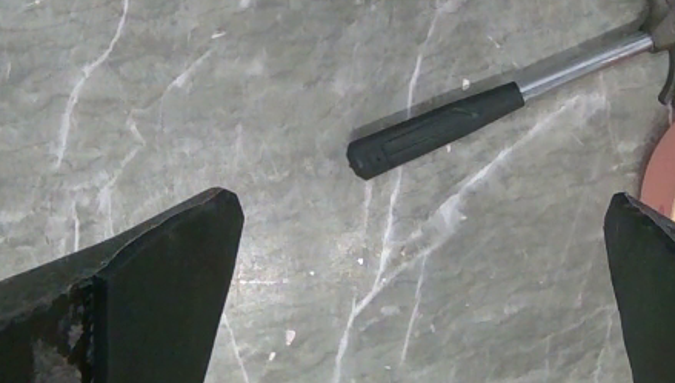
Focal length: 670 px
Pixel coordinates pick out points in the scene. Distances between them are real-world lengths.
<question>how far apart the spot at pixel (13, 34) and the spot at pixel (558, 71)
Round it.</question>
<answer>About 23 cm.</answer>
<question>What is the depth value of the spot at pixel (13, 34)? Round it.</question>
<answer>About 29 cm.</answer>
<question>Please estimate how far the spot at pixel (432, 66) lies from the spot at pixel (608, 382). Round it.</question>
<answer>About 19 cm.</answer>
<question>Need the closer of the spot at pixel (608, 382) and the spot at pixel (432, 66) to the camera.</question>
<answer>The spot at pixel (432, 66).</answer>
<question>dist the spot at pixel (406, 120) to the spot at pixel (482, 196)? Round it.</question>
<answer>About 5 cm.</answer>
<question>Give me the depth of the spot at pixel (482, 196). Round it.</question>
<answer>About 31 cm.</answer>
<question>Camera distance of the spot at pixel (406, 120)? Round it.</question>
<answer>About 30 cm.</answer>
